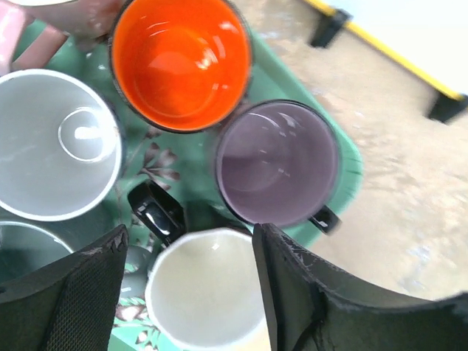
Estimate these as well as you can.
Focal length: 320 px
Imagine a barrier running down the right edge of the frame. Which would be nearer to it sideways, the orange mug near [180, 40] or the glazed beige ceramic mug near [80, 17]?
the orange mug
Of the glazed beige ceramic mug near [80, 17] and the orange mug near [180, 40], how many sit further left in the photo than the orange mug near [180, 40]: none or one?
one
